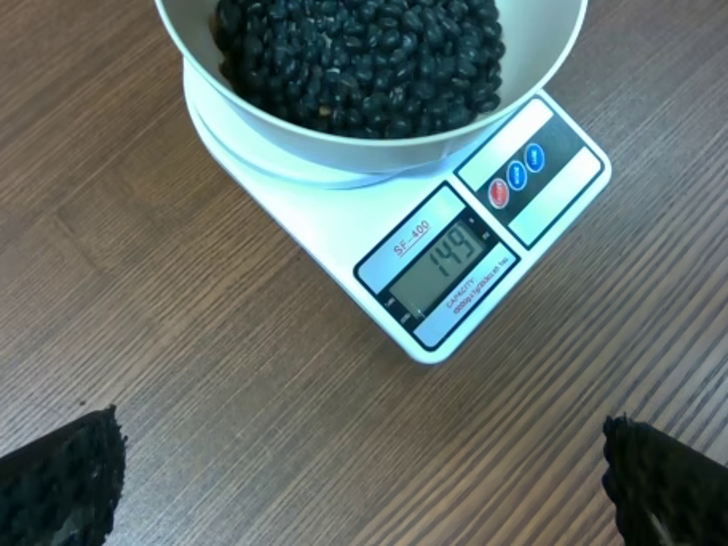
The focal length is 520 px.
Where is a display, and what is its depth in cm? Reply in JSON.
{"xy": [455, 253], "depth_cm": 25.7}
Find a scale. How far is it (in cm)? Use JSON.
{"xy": [430, 235], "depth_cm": 25.6}
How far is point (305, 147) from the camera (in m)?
0.19
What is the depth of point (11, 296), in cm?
25.6
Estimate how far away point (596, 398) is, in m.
0.27
